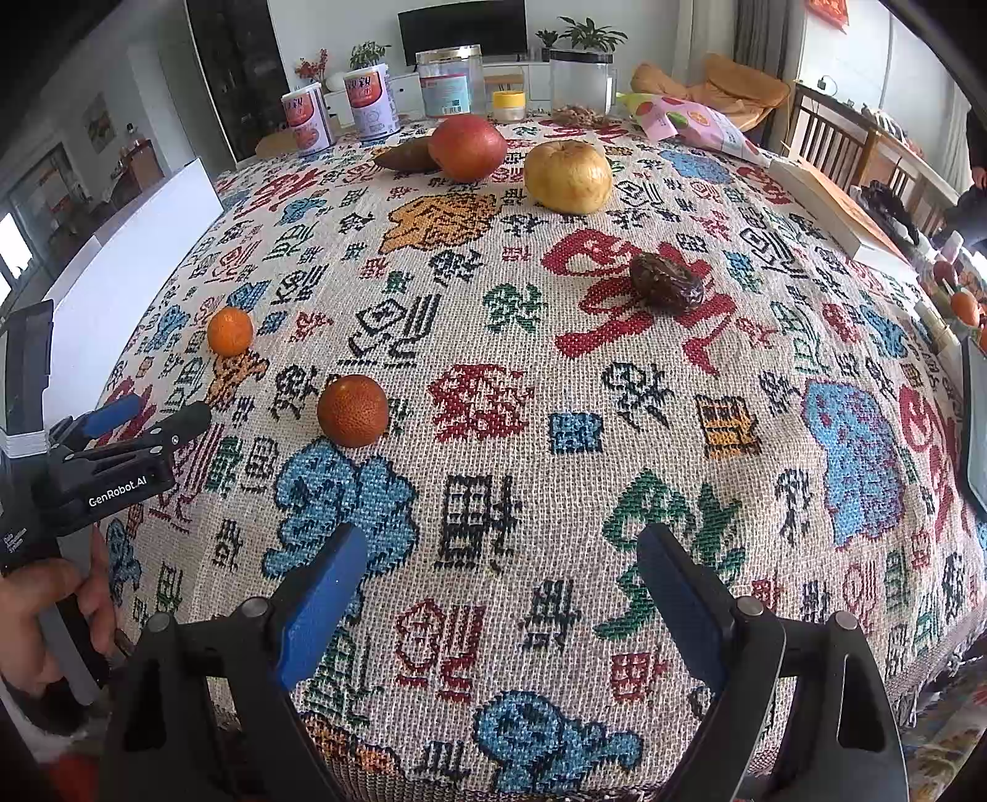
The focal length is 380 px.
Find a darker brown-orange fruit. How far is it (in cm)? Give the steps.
Position in the image: (351, 410)
Endpoints: (347, 376), (357, 447)
Span in pixels = √((357 - 347)² + (447 - 376)²) = 72 px
Actual span ≈ 3.0 cm
Depth = focal length · actual span / span in pixels = 380 · 3.0 / 72 = 15.8 cm
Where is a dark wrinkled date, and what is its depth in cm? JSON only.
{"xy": [659, 279], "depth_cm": 17.5}
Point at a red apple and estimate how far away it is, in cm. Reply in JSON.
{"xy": [467, 145], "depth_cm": 25.0}
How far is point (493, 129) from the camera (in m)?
0.25
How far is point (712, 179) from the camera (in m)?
0.30
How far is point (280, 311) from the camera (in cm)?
22.2
